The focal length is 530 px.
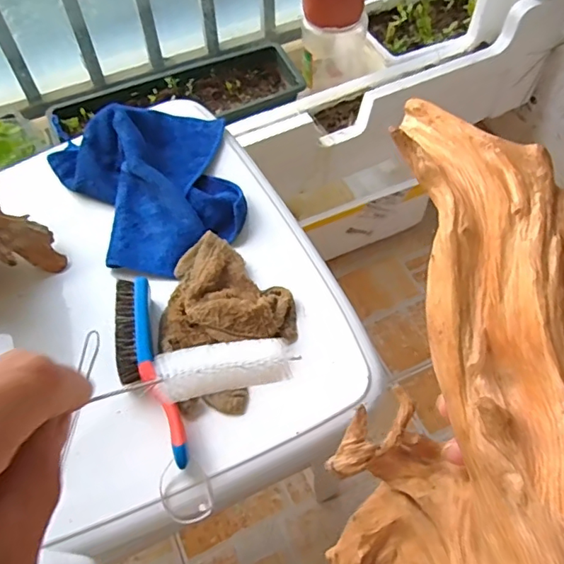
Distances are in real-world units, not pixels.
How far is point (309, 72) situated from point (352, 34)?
0.112 m

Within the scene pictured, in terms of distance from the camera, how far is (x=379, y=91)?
0.798m

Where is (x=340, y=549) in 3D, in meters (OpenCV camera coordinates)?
(0.030, 0.136, 0.270)

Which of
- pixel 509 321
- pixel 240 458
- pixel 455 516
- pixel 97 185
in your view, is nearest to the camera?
pixel 509 321

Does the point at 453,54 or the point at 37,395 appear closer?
the point at 37,395

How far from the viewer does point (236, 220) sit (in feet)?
1.591

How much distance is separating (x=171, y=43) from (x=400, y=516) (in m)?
0.996

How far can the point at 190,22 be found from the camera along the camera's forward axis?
3.367 feet

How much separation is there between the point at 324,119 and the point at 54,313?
0.538 meters

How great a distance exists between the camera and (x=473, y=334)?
0.212 meters

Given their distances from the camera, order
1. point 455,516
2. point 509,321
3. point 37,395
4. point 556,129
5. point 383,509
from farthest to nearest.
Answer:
point 556,129 > point 383,509 > point 455,516 > point 509,321 > point 37,395

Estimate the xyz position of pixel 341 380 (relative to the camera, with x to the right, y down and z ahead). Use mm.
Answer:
(47, 78, 422)

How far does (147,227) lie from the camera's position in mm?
490

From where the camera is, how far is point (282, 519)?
747 millimetres

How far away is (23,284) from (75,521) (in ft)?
0.714

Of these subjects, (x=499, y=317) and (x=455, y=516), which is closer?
(x=499, y=317)

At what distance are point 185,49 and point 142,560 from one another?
897mm

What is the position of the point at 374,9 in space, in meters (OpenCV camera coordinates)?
(0.189, -0.555, 1.075)

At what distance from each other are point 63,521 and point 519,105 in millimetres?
988

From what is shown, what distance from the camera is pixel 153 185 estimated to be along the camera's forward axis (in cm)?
49.6

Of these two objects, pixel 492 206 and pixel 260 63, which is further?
pixel 260 63

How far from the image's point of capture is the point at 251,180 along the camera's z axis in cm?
53.3

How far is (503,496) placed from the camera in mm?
194
